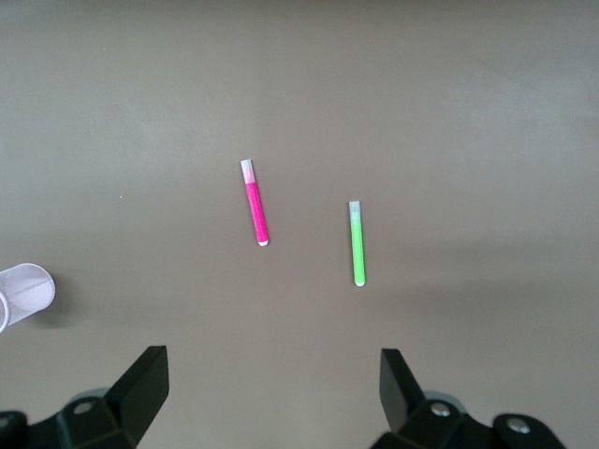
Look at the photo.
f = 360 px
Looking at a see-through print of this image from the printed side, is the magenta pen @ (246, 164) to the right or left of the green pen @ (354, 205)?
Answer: Left
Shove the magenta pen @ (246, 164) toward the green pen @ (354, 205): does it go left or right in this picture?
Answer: Right
